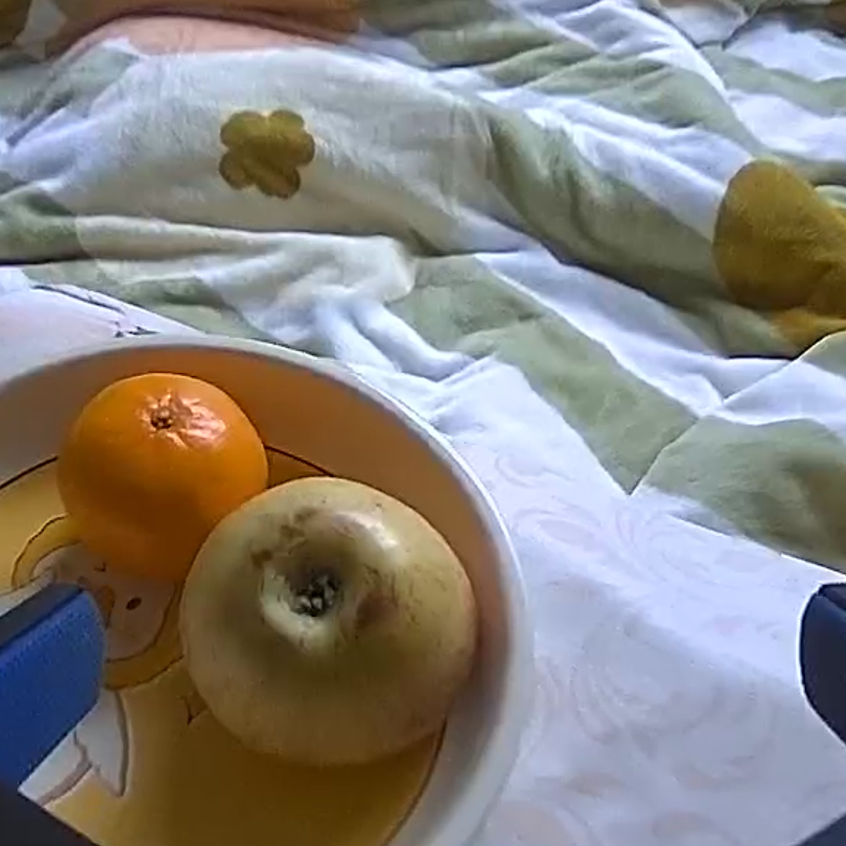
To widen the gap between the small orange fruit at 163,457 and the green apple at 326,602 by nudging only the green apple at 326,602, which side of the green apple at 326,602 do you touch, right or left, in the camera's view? left
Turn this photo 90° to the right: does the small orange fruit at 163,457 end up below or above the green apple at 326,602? above
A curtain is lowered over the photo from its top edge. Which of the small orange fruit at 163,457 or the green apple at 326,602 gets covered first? the small orange fruit
